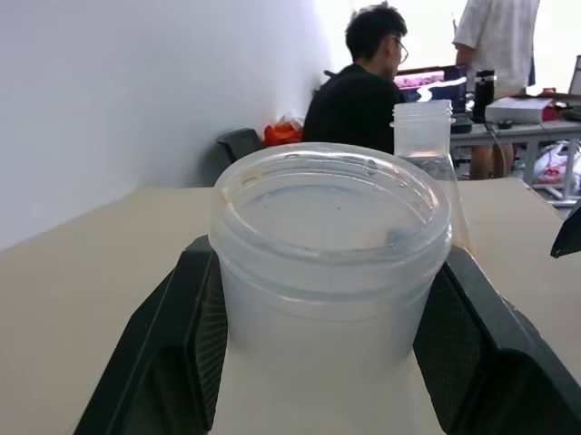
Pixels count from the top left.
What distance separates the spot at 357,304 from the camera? 0.063m
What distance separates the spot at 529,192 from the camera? 0.530m
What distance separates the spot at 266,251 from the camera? 0.062m
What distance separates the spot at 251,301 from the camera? 0.068m
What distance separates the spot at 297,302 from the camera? 0.063m
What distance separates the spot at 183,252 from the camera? 0.073m
